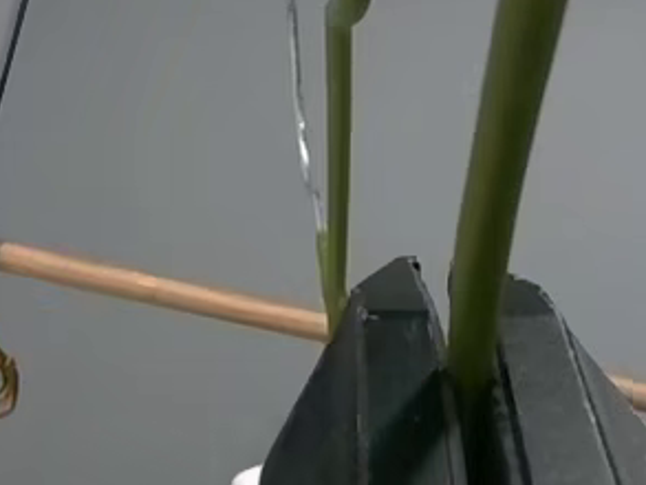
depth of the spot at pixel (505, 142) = 6.6 centimeters
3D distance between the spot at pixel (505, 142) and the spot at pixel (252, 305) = 72.8 centimeters
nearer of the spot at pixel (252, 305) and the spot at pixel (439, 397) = the spot at pixel (439, 397)
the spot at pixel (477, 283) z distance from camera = 7.3 centimeters
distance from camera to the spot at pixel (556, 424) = 6.7 centimeters
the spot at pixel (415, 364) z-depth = 7.3 centimeters
